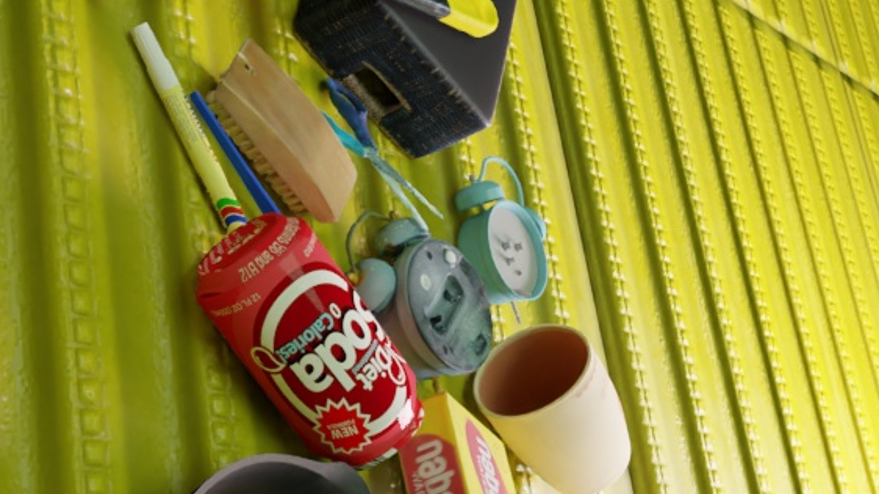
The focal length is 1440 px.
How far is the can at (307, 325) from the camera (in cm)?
80.5
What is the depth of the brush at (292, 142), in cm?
87.5
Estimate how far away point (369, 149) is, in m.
0.935
